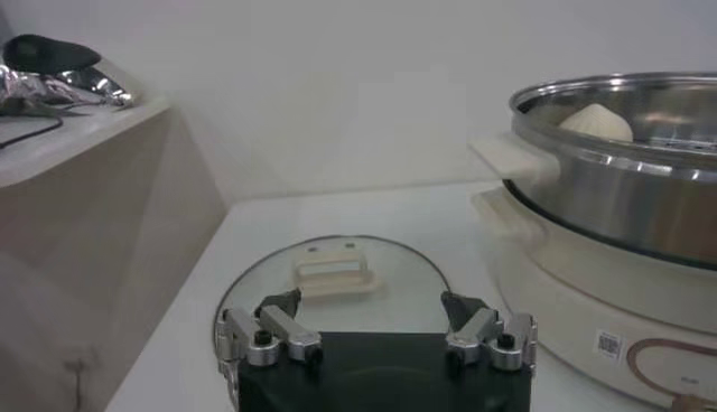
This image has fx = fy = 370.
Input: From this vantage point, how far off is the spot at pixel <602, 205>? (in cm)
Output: Depth: 25.4cm.
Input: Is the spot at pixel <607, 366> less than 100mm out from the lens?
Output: No
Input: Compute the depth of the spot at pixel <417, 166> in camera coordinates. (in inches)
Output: I'd estimate 27.1in.
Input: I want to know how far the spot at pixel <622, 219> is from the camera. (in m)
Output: 0.247m or so.
